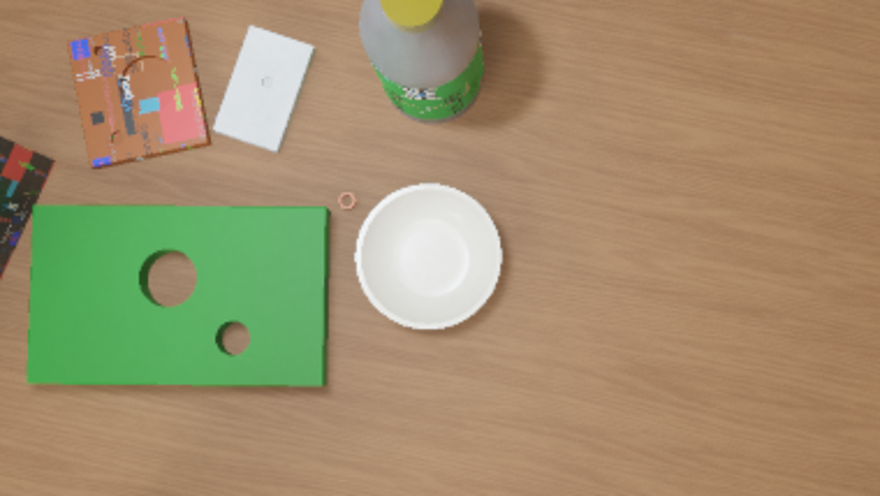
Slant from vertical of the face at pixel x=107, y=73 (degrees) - 89 degrees
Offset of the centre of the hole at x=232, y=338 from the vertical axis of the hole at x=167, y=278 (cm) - 5.2cm
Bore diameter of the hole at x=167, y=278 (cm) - 3.4cm
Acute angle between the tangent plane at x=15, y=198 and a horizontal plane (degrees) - 90 degrees
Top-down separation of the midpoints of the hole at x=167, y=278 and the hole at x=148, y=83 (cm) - 11.8cm
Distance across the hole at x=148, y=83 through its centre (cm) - 3.4cm
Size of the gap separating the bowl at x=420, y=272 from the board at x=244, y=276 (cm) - 1.8cm
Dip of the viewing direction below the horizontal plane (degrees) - 84 degrees
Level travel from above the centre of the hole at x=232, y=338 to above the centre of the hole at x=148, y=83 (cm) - 16.1cm
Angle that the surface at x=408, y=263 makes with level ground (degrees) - 0 degrees
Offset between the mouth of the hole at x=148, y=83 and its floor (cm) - 0.5cm
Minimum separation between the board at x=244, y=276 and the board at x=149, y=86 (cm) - 2.4cm
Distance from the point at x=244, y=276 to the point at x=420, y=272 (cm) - 10.3cm
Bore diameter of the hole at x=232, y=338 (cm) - 2.0cm
